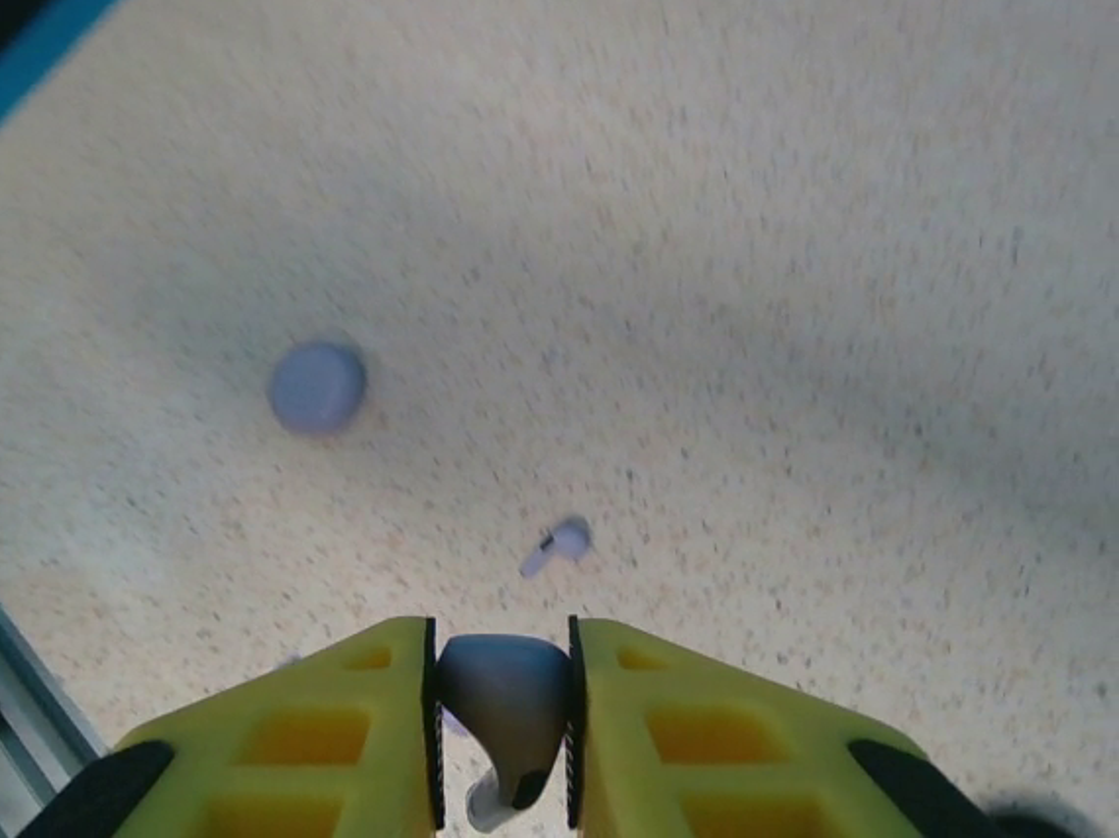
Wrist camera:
Prompt: If the robot picked up the round disc, which horizontal direction would it need to carry it to reach the greyish-lavender earbud?
Response: right

Prompt: i need to know: does the greyish-lavender earbud go farther from the camera or closer to the camera when it's moved to the round disc?
Response: farther

Prompt: Hey, can you tell me if the round disc is narrower than 0.022 m?
Response: nope

Prompt: In the wrist camera image, which vertical direction is the round disc from the greyish-lavender earbud? Reply with down or up.
Response: up

